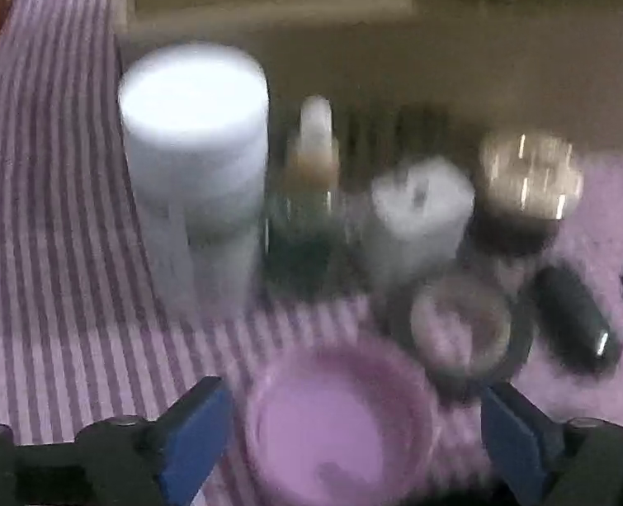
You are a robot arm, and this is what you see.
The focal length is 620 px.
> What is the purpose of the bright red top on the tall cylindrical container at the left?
Its top is white, not red.
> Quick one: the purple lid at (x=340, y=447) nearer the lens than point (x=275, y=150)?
Yep
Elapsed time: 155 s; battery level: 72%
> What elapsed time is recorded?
155 s
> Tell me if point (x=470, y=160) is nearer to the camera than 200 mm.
Nope
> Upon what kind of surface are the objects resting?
The objects rest on a striped fabric in purple and pale tones.
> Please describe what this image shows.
A blurry view from a gripper shows several small items, including a white cylindrical container, a dropper-style bottle, a dark ring, and a round pinkish-purple object, arranged on cloth.
